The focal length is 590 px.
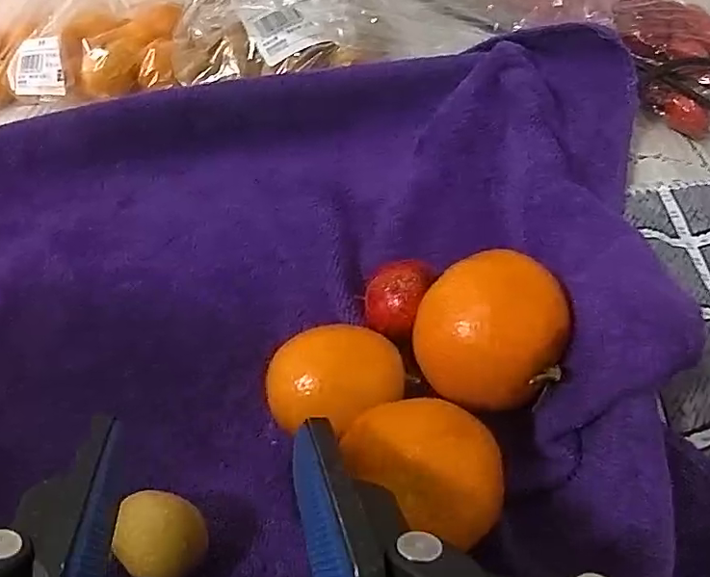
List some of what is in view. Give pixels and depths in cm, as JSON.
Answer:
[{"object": "small red fruit", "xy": [401, 294], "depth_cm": 17.0}, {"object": "small yellow fruit", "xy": [160, 535], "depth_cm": 12.7}]

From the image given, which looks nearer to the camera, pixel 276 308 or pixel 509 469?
pixel 509 469

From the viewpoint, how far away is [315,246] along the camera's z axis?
21.0 centimetres

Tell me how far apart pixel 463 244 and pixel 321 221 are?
0.177ft

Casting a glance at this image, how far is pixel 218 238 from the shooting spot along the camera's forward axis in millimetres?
220

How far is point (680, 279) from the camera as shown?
185mm

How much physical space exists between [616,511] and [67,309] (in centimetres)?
19.1

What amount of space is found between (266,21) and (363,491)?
240mm

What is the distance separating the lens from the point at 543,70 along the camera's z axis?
0.780 ft

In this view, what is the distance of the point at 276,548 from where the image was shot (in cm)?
14.2

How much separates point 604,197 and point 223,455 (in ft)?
0.53

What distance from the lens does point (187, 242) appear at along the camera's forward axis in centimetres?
22.0

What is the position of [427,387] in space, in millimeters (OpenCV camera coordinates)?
(20, 27, 161)

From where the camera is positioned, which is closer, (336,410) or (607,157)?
(336,410)

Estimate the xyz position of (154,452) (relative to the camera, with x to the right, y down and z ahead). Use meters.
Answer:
(-0.057, 0.049, 0.162)

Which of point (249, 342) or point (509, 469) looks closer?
point (509, 469)

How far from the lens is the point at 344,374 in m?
0.15

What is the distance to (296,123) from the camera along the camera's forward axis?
24.0 cm
